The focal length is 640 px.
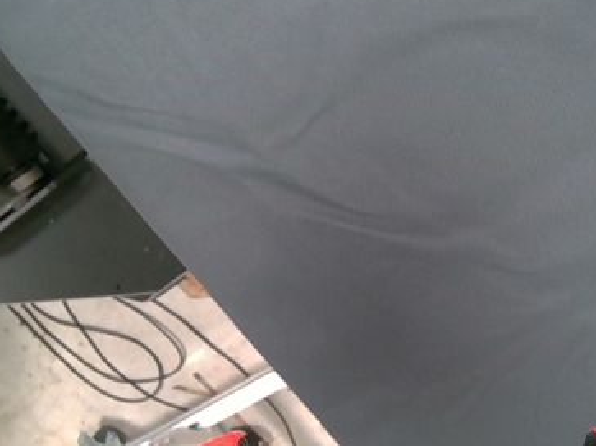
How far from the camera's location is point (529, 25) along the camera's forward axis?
0.838 feet

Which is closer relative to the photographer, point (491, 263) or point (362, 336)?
point (491, 263)

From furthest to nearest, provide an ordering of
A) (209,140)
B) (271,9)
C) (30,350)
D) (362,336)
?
(30,350), (362,336), (209,140), (271,9)

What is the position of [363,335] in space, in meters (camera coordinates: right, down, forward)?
(0.033, 0.056, 0.313)

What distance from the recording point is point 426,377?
31.8 cm

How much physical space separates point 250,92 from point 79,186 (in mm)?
729

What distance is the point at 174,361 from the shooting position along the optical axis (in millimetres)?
1435

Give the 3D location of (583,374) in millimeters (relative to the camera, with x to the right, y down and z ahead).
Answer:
(146, 77, 306)

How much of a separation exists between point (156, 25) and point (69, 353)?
4.340 feet

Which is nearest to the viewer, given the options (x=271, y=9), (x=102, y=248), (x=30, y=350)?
(x=271, y=9)

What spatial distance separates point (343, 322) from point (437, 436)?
87mm

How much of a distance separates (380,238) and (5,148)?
2.410 ft

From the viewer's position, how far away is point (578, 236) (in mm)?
282

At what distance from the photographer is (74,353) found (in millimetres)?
1454

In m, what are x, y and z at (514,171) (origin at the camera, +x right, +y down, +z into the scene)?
(0.095, -0.023, 0.276)

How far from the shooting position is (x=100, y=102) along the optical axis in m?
0.286

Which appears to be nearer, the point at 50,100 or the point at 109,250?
the point at 50,100

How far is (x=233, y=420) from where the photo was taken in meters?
1.496

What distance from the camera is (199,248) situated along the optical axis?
0.306 meters

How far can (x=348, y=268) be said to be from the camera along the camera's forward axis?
30.1 centimetres

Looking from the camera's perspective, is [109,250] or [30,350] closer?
[109,250]

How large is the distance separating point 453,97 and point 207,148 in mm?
108

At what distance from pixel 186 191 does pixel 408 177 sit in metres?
0.100
